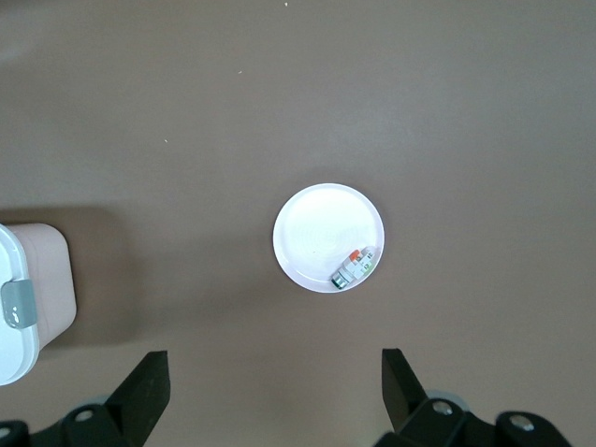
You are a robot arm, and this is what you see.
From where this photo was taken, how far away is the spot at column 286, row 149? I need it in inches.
23.6 in.
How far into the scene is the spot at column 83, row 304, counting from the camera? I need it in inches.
25.4 in.
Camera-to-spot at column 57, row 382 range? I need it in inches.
26.2 in.
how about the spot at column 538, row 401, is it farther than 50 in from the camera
No.
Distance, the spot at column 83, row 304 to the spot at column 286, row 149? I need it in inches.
17.9 in.
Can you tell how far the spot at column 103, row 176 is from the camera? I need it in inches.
24.2 in.
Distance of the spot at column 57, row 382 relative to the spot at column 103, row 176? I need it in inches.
15.5 in.
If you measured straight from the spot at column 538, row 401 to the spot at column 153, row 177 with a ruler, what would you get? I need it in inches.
30.9 in.
